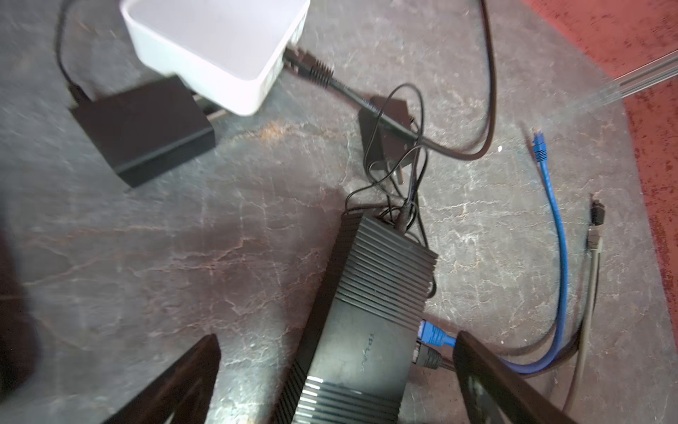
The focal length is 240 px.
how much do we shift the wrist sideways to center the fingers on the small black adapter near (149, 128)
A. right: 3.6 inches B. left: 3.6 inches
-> B
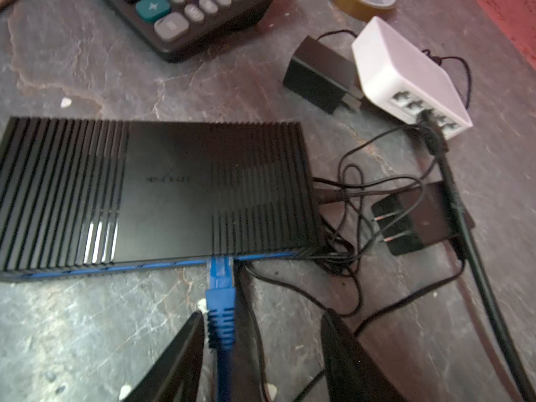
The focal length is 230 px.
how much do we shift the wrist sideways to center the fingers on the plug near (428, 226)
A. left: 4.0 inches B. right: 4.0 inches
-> B
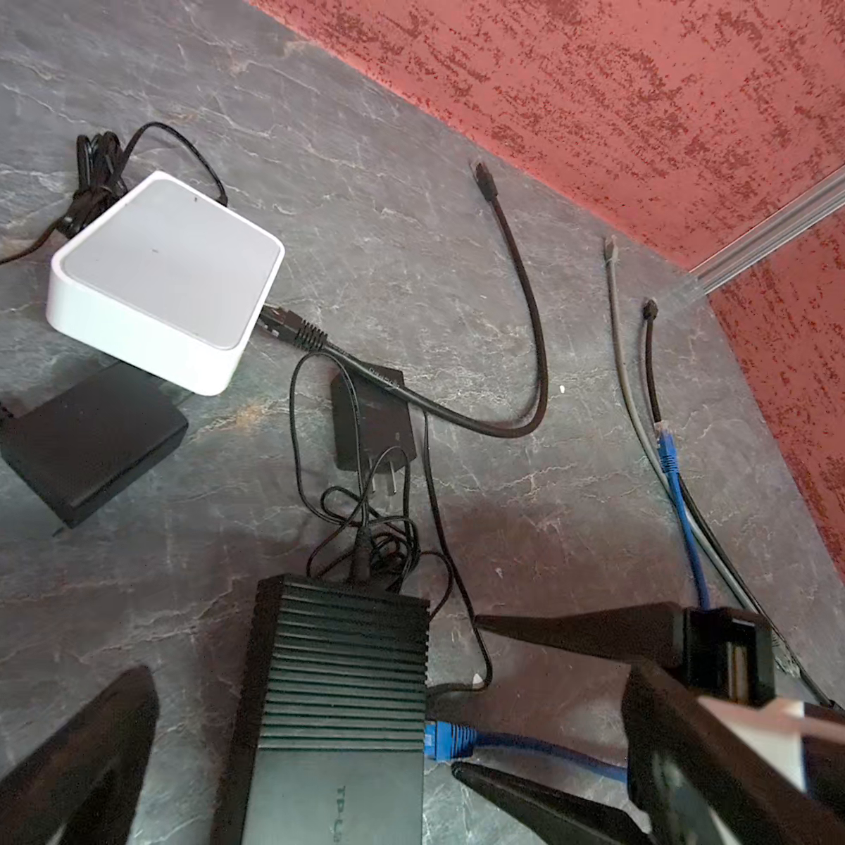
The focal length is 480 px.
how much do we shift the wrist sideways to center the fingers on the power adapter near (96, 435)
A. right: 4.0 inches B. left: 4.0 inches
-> B
